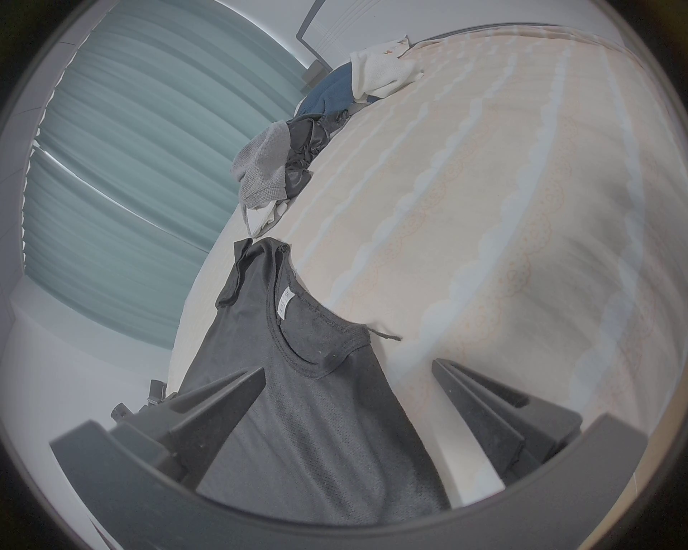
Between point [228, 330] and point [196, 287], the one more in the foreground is point [228, 330].
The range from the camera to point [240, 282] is thirty centimetres.
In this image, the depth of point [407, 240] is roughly thirteen centimetres.
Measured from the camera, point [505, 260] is eight centimetres away.
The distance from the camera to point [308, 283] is eighteen centimetres.
